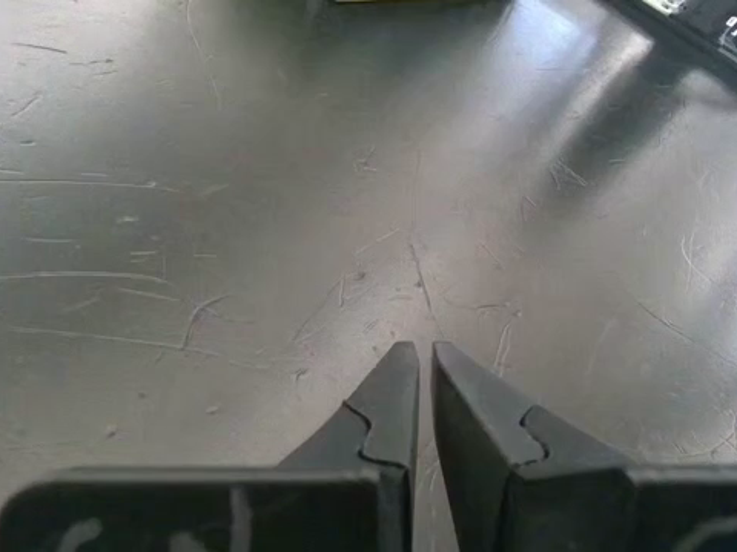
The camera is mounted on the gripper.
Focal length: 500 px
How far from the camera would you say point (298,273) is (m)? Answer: 0.158 meters
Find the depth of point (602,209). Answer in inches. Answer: 9.9 inches
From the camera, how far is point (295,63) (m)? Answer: 0.235 meters
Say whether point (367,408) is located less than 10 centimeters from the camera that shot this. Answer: yep
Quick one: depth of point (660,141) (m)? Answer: 0.332 meters
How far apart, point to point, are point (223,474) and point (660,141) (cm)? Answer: 37.9 centimeters
